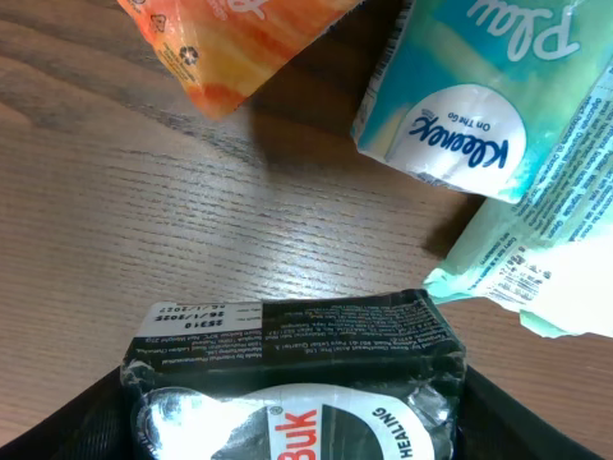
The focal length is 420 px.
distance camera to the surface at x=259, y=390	2.7 inches
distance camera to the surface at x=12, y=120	5.5 inches
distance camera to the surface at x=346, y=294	7.0 inches
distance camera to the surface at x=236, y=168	5.9 inches
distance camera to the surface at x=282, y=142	5.8 inches
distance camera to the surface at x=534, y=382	8.1 inches
